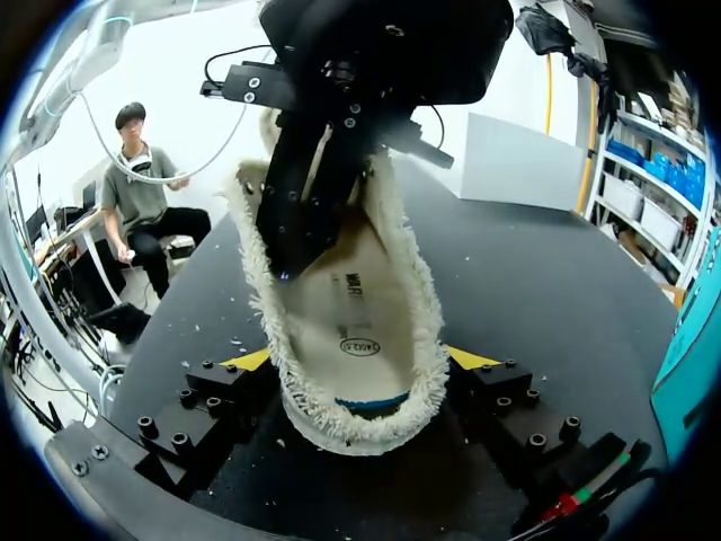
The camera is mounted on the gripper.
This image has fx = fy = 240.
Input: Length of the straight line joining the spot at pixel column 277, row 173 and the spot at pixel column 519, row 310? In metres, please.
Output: 0.185 metres
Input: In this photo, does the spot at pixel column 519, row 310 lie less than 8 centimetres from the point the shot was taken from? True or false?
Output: false
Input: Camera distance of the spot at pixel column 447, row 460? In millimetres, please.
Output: 77 millimetres
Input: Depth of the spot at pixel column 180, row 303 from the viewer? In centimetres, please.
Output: 15.8 centimetres
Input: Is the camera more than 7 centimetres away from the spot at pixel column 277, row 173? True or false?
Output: true
